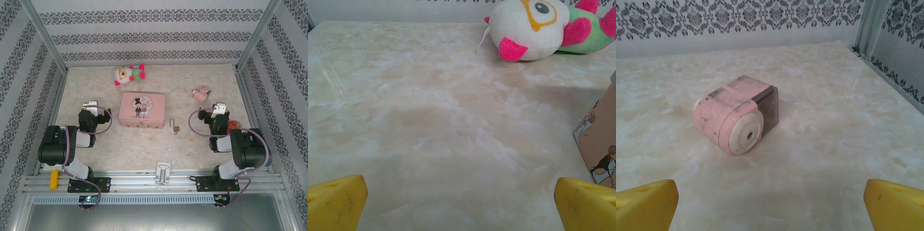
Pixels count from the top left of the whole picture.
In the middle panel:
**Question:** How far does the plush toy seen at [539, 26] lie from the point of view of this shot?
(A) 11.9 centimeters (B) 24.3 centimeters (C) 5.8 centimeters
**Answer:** (B)

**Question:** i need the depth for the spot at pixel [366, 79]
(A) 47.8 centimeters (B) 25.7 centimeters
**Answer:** (B)

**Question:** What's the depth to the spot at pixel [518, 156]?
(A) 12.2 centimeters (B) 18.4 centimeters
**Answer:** (B)

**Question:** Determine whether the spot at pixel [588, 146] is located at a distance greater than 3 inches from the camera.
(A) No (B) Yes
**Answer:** (B)

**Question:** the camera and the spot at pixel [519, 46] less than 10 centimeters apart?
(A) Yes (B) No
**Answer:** (B)

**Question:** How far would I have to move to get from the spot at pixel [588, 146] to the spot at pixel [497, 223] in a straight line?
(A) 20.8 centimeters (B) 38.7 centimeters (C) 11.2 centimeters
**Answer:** (C)

